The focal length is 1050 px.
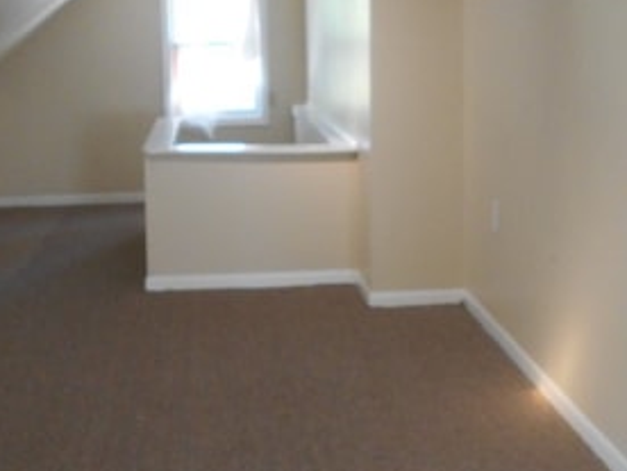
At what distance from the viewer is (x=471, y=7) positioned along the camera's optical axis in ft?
14.4

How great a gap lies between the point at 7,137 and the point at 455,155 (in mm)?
3979

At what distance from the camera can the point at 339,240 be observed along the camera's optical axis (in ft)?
16.6

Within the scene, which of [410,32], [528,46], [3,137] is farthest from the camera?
[3,137]

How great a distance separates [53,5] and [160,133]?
4.39ft

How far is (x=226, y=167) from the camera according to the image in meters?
4.95

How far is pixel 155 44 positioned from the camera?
748 centimetres

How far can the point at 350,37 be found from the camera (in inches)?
200

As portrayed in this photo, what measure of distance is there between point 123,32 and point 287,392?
4.47 meters

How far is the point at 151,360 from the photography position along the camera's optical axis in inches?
158

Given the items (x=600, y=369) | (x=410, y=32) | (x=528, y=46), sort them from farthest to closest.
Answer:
(x=410, y=32)
(x=528, y=46)
(x=600, y=369)

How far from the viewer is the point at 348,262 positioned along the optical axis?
507cm

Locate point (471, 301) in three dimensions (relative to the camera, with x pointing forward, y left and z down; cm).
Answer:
(463, -69, 29)

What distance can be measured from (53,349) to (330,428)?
4.52 ft

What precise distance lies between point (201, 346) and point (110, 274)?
1.39 meters

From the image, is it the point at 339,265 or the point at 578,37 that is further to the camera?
the point at 339,265

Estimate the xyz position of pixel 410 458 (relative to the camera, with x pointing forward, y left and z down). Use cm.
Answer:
(310, -28, 65)

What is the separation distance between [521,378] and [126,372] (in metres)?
1.44

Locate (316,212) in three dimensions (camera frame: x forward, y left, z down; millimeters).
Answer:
(5018, -15, -110)

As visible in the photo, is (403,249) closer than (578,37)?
No

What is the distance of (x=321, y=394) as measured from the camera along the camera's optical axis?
3.61m

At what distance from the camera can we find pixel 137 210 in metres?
7.23

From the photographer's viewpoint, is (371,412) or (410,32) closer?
(371,412)
